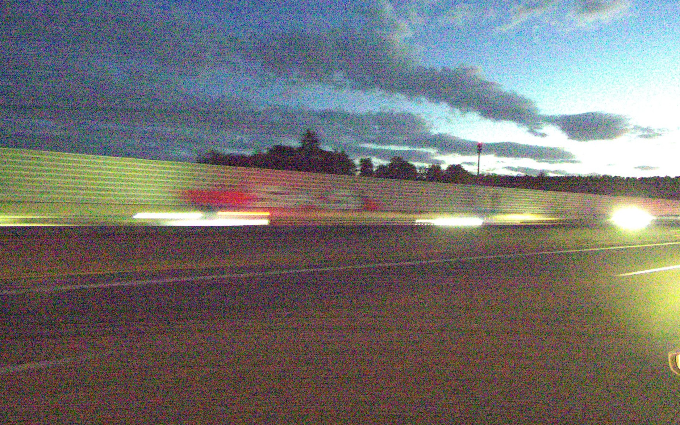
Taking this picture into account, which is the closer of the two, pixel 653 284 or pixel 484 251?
pixel 653 284

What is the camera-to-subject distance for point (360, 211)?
111ft

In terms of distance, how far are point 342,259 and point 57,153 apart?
22034 mm

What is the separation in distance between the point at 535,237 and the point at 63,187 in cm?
2713

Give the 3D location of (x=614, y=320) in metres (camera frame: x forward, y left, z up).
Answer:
(5.07, -3.95, -1.49)

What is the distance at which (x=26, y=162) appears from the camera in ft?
71.5

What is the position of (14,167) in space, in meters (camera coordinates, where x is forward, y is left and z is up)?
(21.56, 19.47, 2.59)

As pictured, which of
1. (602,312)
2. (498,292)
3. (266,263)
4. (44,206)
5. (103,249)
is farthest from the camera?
(44,206)

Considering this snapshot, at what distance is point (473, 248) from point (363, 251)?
4886 millimetres

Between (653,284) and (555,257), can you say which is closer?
(653,284)

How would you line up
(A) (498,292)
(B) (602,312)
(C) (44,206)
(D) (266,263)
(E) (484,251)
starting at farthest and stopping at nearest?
(C) (44,206), (E) (484,251), (D) (266,263), (A) (498,292), (B) (602,312)

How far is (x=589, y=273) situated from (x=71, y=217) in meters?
26.1

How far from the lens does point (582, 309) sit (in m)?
5.54

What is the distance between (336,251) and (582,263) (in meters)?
7.52

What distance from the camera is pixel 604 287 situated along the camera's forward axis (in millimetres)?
7294

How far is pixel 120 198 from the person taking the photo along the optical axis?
2427cm

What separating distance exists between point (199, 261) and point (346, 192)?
25092 mm

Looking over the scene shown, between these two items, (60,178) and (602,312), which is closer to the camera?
(602,312)

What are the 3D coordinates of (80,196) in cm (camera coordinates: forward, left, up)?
(2320, 1672, 99)

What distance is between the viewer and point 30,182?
21960mm

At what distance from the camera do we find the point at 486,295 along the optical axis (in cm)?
637

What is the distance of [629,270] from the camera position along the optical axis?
948cm

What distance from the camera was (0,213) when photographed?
69.4 ft
